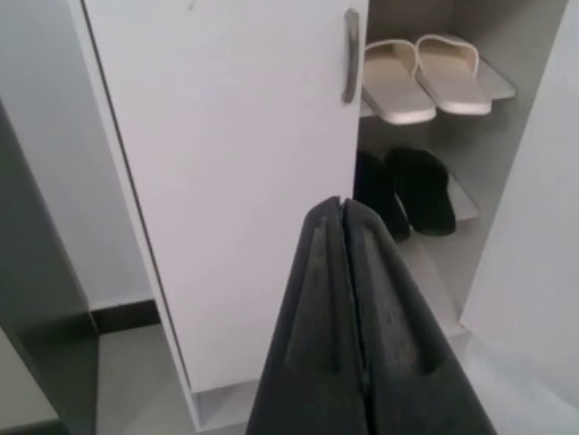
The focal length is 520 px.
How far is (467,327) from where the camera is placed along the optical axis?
90.2 cm

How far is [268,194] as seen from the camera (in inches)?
24.04

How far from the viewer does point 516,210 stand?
0.728 meters

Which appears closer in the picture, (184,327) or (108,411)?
(184,327)

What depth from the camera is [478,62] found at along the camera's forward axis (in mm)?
729

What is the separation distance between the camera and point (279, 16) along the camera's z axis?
484 mm

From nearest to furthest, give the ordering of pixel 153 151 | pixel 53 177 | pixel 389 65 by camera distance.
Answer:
pixel 153 151
pixel 389 65
pixel 53 177

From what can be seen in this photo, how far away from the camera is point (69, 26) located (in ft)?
2.337

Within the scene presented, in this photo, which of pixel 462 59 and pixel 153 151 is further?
pixel 462 59

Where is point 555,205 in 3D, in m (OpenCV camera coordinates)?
(0.353, -0.016, 0.677)

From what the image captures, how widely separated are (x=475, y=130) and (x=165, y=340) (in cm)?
72.1

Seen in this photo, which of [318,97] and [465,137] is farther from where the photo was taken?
[465,137]

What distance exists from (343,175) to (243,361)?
0.364m

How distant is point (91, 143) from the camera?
82.8 cm

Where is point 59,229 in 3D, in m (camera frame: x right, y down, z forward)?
(-0.400, 0.021, 0.913)

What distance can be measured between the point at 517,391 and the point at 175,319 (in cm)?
67.8

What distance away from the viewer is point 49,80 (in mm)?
754

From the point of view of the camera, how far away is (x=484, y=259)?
81.2 cm

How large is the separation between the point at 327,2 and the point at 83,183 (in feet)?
1.819

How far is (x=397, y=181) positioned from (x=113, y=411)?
0.659 meters

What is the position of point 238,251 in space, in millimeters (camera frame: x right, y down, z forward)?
(-63, 43, 656)

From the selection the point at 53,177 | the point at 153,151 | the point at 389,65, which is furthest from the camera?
the point at 53,177

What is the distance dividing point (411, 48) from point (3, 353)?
2.168ft
